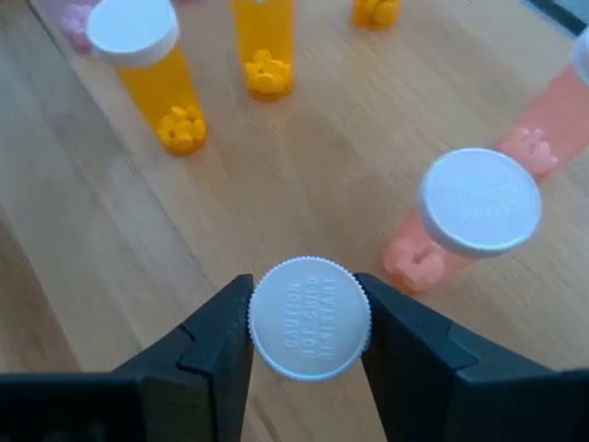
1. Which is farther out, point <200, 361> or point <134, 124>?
point <134, 124>
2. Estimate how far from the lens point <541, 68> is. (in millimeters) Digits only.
184
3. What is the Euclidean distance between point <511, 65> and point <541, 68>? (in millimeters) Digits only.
13
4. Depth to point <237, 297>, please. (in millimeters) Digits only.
88
